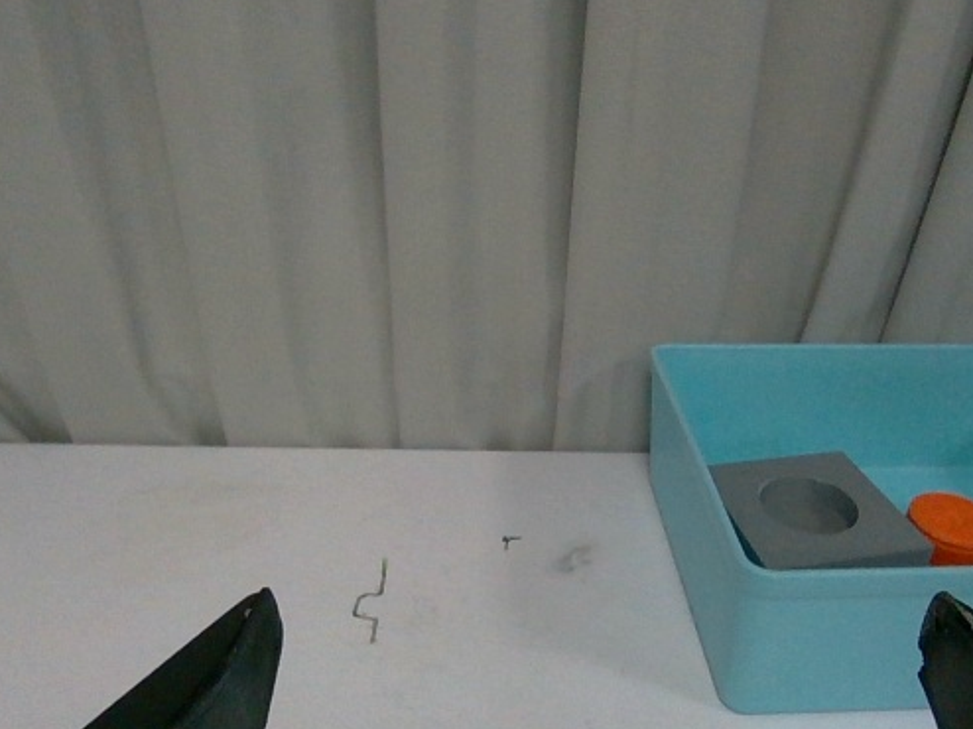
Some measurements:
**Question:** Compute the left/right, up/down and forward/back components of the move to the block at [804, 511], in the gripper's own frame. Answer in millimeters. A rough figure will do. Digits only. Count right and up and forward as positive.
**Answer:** (150, -180, 271)

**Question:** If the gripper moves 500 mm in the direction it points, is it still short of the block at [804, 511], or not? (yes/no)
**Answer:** No.

